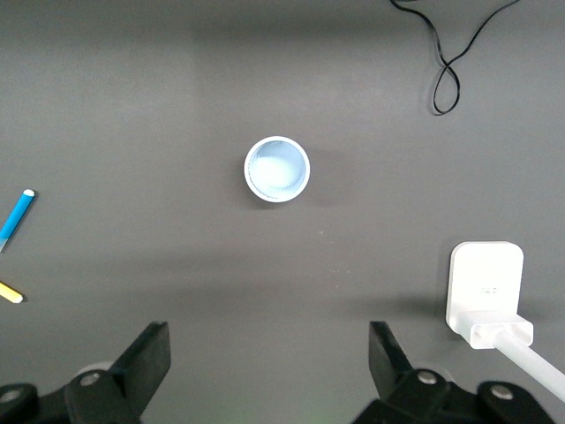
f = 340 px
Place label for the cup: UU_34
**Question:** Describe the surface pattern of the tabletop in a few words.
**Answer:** Plain grey, mostly uniform

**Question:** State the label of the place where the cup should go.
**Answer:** UU_34

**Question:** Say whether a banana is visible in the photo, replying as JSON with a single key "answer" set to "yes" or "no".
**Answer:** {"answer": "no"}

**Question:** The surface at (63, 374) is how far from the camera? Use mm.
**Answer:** 644mm

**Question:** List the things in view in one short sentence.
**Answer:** A small round cup, a blue stick-like object, a yellow-tipped object, a thin black cord, a white device with a white cable or arm, and two black gripper fingers are on or above a grey surface.

